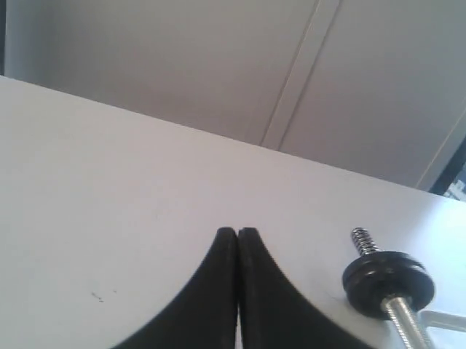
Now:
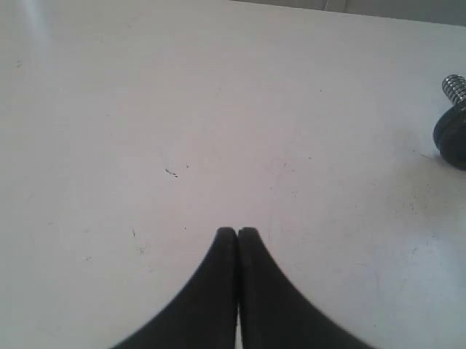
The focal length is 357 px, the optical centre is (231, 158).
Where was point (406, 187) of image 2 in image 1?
hidden
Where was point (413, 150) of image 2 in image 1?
[326, 291]
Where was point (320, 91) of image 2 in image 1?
[253, 222]
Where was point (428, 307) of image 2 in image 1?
out of view
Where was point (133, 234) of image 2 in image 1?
out of view
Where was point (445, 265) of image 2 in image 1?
out of view
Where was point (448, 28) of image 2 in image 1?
[364, 176]
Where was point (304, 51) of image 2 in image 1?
[244, 182]
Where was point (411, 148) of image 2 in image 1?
[325, 289]
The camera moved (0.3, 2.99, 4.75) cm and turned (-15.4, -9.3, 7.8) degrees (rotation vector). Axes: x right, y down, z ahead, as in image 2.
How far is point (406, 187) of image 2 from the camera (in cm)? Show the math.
Match in image 1: hidden, so can't triangulate
Depth by eye ≈ 34.1 cm
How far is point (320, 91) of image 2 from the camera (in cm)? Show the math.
Match in image 1: (253, 222)
Lens distortion: small
Without the rotation = (253, 222) rotated by (15.4, 9.3, -7.8) degrees = (314, 118)
Shift in y = 118 - 91 = 27 px
Pixels from centre = 118 - 158 = -40 px
Depth = (focal length * move down - pixels from centre * move ahead) / shift = (357 * 2.99 - (-40) * 4.75) / 27 = (1067.43 - (-190)) / 27 = 1257.43 / 27 = 46.6 cm
